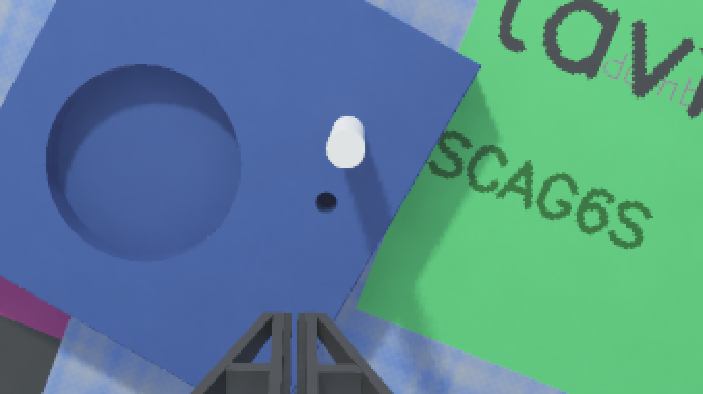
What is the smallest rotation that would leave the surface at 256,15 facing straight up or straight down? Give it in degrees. roughly 0 deg
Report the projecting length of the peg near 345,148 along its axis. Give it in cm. roughly 4.4 cm
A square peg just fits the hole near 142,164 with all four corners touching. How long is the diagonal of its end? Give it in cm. roughly 5.3 cm
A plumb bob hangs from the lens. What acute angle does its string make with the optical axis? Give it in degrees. roughly 9 deg
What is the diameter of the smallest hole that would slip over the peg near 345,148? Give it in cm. roughly 0.8 cm
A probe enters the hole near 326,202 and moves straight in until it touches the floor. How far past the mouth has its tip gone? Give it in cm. roughly 1.0 cm
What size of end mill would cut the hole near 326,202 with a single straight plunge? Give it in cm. roughly 0.6 cm
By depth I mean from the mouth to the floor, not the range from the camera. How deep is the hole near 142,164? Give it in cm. roughly 1.0 cm
